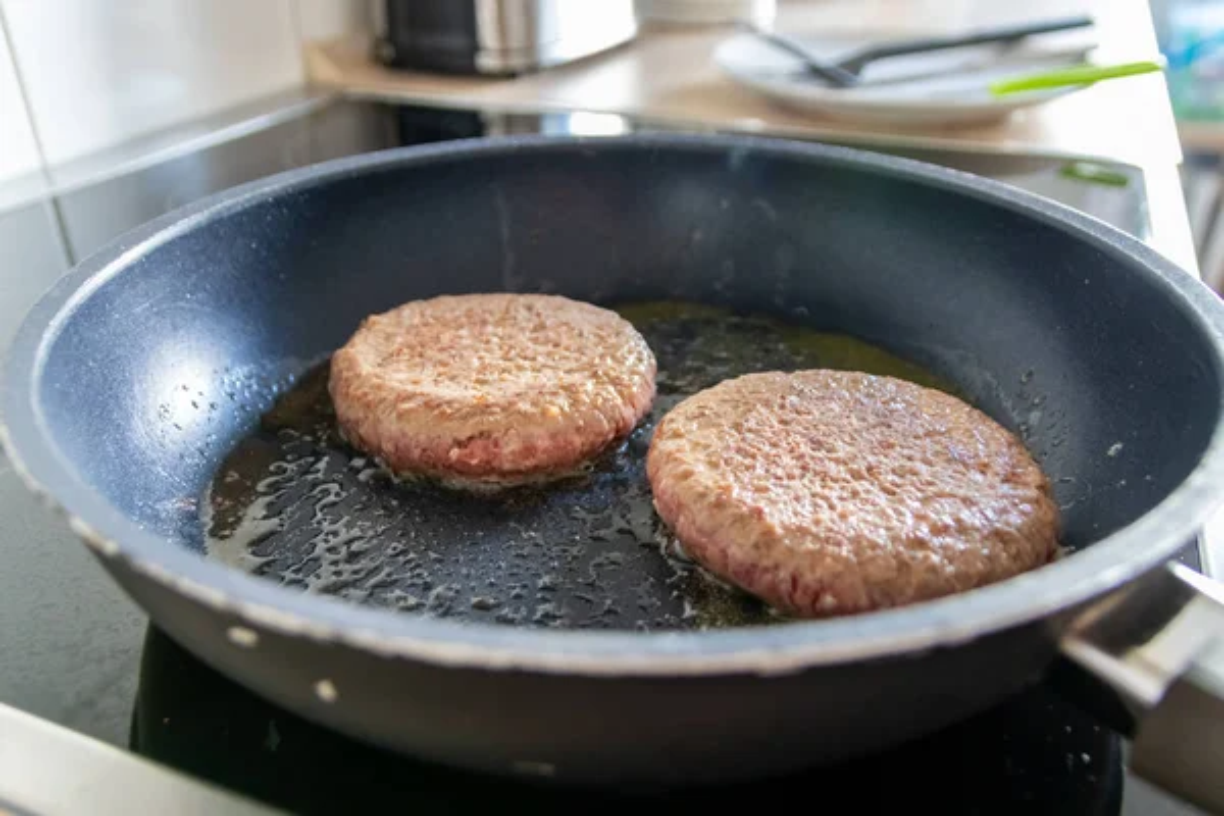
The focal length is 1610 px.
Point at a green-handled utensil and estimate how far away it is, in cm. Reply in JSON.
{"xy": [1072, 76], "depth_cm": 94.9}
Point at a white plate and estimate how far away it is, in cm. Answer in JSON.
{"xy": [898, 80], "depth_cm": 105.3}
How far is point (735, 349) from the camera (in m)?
0.825
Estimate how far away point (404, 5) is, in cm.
112.1
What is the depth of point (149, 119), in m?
1.000
